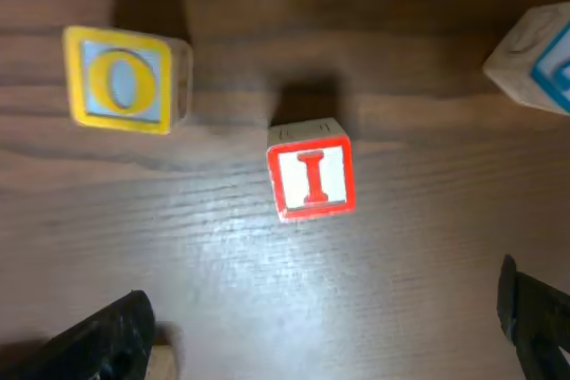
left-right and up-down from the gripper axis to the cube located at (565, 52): right 85 mm; up 65 mm
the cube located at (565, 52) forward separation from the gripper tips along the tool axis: 55 mm
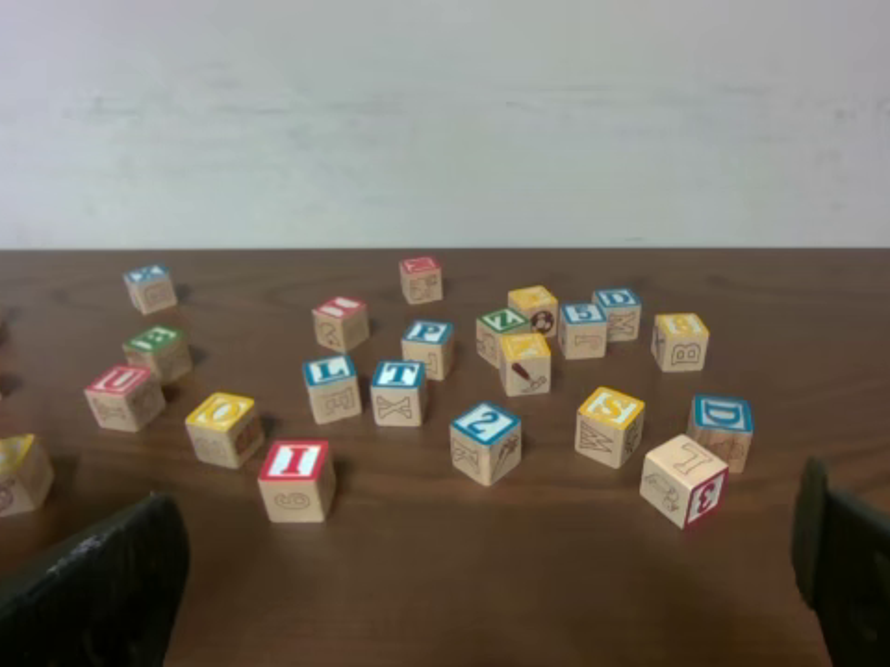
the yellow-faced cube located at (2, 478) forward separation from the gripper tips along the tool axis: 176 mm
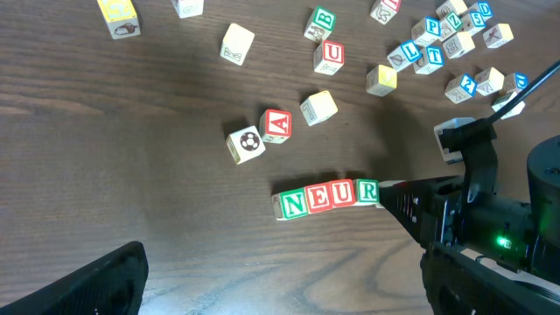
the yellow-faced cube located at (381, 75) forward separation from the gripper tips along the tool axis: 326 mm
